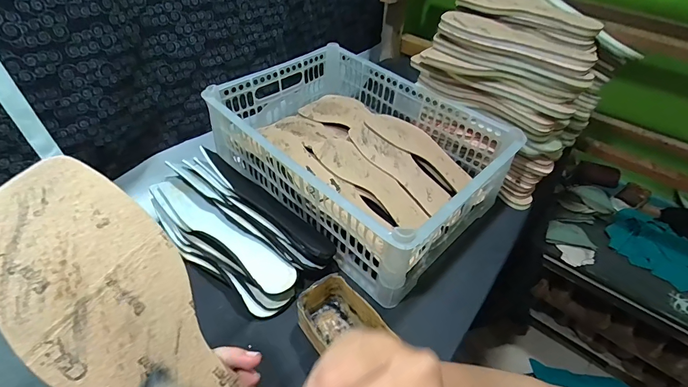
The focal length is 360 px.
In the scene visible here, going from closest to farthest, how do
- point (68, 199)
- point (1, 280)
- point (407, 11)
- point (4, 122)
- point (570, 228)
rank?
point (1, 280), point (68, 199), point (4, 122), point (570, 228), point (407, 11)

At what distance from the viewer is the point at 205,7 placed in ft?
2.174

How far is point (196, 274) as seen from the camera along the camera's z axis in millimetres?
527

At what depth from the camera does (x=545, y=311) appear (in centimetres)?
119.6

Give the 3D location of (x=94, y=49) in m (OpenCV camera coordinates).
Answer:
(-0.382, -0.221, 0.552)

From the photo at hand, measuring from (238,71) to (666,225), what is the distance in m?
1.138

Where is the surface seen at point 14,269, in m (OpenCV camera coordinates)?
(-0.162, 0.037, 0.177)

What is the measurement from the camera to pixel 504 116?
0.583m

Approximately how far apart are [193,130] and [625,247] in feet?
3.529

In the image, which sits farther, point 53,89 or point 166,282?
point 53,89

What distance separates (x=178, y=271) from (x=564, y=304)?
46.04 inches

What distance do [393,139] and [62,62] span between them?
0.520 metres

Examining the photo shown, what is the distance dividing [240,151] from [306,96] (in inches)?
8.54

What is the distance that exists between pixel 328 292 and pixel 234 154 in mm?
314

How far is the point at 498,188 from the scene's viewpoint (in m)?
0.630

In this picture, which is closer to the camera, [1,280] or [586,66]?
[1,280]

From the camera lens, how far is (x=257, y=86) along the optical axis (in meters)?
0.660

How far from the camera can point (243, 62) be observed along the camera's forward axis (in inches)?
30.83

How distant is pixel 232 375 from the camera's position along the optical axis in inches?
9.57

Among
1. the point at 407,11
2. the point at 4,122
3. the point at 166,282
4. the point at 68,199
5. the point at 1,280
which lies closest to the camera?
the point at 1,280

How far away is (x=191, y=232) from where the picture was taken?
0.526 meters

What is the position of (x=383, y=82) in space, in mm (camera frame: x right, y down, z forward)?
(76, -214, 695)

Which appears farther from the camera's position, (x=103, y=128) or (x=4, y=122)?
(x=103, y=128)
